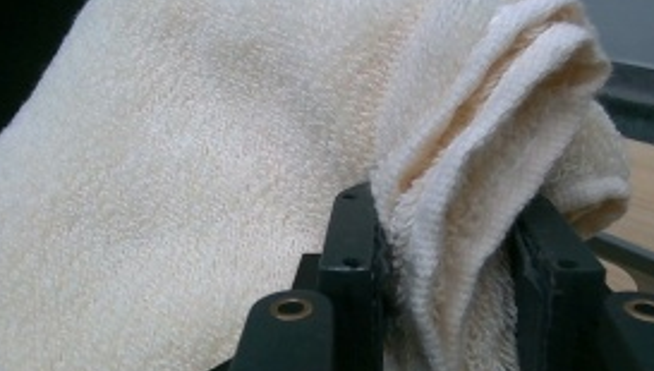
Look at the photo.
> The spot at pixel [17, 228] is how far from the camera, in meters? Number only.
0.124
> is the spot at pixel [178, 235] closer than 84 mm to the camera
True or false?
false
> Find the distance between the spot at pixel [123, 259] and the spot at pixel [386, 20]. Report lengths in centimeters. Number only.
7.3
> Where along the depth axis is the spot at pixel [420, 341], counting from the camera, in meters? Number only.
0.082
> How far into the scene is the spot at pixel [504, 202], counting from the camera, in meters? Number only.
0.082
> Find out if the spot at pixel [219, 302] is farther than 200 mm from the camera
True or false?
false
